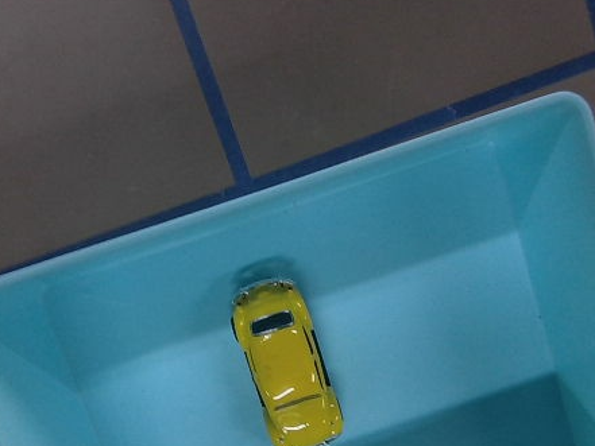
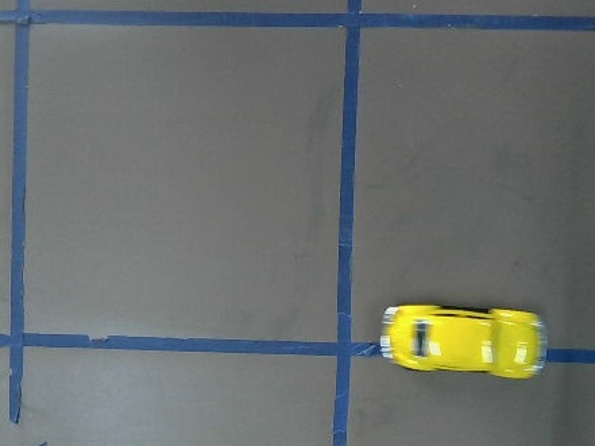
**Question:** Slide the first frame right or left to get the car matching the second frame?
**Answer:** right

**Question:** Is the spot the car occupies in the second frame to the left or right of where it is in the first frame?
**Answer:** right

